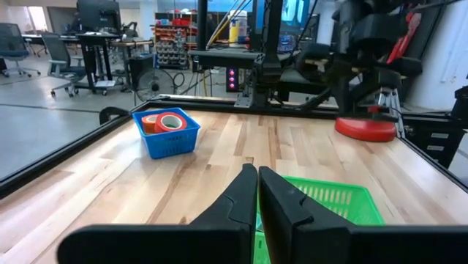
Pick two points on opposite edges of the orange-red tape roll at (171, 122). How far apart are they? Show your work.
Actual span: about 5.9 cm
Edge pixels: (155, 123), (185, 120)
Span in the image = sqrt((185 - 155)^2 + (123 - 120)^2) = 30 px
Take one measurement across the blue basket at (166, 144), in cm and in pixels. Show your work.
Actual span: about 10.6 cm
Edge pixels: (142, 136), (198, 124)
Span in the image = sqrt((198 - 142)^2 + (136 - 124)^2) = 57 px
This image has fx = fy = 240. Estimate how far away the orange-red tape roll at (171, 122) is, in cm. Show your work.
Distance from the camera = focal length * actual span / span in the image = 240 * 5.9 / 30 = 47.2 cm
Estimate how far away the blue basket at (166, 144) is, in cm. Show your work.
Distance from the camera = focal length * actual span / span in the image = 240 * 10.6 / 57 = 44.6 cm
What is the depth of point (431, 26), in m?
2.977
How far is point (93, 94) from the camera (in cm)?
326.0
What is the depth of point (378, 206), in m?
0.336
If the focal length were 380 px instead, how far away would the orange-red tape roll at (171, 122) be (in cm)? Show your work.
Distance from the camera = focal length * actual span / span in the image = 380 * 5.9 / 30 = 74.7 cm
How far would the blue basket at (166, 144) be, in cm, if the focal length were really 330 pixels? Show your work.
Distance from the camera = focal length * actual span / span in the image = 330 * 10.6 / 57 = 61.4 cm
